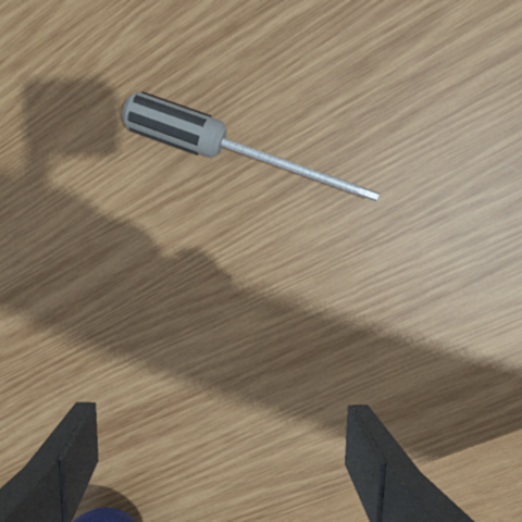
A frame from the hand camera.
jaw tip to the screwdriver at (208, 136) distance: 15 centimetres
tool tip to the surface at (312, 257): 14 centimetres
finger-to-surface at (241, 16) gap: 20 centimetres
